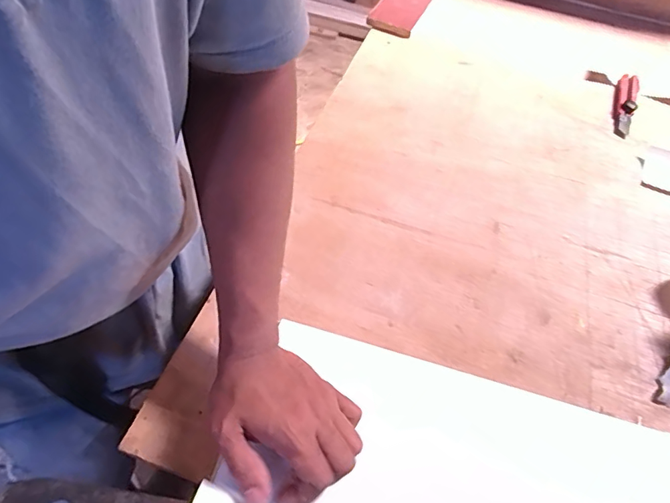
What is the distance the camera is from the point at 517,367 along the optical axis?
0.467 m

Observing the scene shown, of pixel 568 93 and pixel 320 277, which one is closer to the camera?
pixel 320 277

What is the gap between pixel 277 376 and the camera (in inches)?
14.76

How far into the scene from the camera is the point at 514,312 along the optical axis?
50.6 cm

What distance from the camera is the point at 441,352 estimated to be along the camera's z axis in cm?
47.3

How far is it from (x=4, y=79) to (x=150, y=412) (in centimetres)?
32.2

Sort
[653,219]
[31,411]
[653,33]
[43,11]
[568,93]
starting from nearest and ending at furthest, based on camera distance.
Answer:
[43,11], [31,411], [653,219], [568,93], [653,33]

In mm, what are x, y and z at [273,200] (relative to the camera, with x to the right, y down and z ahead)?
(-47, -38, 351)

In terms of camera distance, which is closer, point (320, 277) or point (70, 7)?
point (70, 7)

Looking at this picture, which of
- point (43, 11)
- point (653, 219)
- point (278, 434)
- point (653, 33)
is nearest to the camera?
point (43, 11)

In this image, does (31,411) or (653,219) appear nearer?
(31,411)

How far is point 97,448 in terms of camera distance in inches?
23.17

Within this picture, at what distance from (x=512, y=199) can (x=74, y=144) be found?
0.535 m

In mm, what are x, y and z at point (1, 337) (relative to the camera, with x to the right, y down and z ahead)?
(-228, 59, 316)

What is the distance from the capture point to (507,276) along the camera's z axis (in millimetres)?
535

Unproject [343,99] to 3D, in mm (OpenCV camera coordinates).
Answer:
(13, -233, 709)

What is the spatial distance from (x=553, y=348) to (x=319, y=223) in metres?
0.293

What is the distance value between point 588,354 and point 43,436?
23.15 inches

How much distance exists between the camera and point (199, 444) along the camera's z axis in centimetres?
39.9

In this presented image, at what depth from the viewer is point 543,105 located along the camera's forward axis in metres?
0.750

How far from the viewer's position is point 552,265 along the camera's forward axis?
0.552 meters

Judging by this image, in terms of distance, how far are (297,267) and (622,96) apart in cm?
63.8

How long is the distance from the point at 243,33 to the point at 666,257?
1.893 feet
